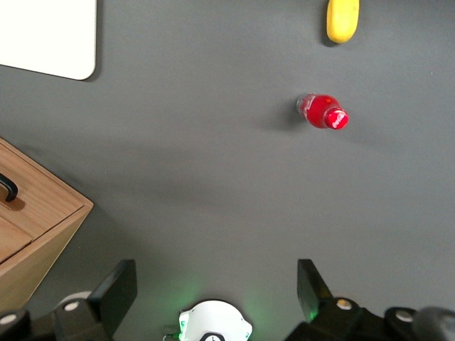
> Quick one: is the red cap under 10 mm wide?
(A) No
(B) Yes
A
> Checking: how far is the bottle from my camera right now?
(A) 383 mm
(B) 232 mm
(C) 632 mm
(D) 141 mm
A
